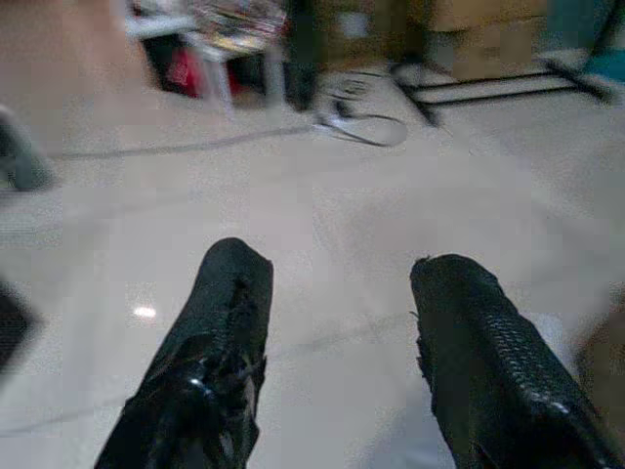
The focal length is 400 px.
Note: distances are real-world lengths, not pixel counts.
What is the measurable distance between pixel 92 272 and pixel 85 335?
0.540 feet

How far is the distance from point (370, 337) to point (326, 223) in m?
0.322

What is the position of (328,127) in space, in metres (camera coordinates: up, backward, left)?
(0.337, -1.292, -0.049)

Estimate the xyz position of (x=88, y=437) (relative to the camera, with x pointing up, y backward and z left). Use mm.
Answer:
(-355, -678, 388)

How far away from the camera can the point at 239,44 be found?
1193 mm

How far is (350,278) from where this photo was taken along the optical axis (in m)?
0.880

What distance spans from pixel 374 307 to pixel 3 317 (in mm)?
746

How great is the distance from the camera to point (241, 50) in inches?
47.23

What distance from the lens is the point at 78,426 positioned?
694 millimetres

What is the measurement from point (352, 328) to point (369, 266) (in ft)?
0.529

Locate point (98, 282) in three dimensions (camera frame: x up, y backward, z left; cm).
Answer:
(-12.0, -90.8, 49.8)

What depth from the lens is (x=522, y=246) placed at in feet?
2.950

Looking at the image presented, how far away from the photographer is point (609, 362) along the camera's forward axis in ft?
1.162

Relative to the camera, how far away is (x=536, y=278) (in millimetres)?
839

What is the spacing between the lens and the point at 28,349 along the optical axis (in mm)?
819

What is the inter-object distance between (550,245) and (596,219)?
0.159 metres

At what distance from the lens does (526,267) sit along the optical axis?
2.827 ft

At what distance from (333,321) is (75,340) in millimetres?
541
